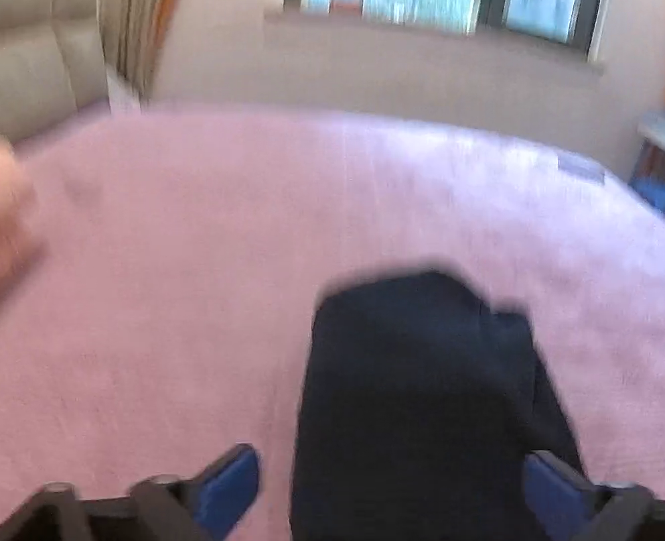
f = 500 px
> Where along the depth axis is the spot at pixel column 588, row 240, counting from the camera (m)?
0.913 meters
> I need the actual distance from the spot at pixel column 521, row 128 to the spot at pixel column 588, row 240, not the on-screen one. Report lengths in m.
1.480 meters
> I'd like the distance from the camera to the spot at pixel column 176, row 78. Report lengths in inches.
85.6 inches
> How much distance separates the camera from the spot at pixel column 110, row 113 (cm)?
165.1 centimeters
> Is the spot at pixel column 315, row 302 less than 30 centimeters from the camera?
no
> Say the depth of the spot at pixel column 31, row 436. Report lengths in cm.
37.4 centimeters
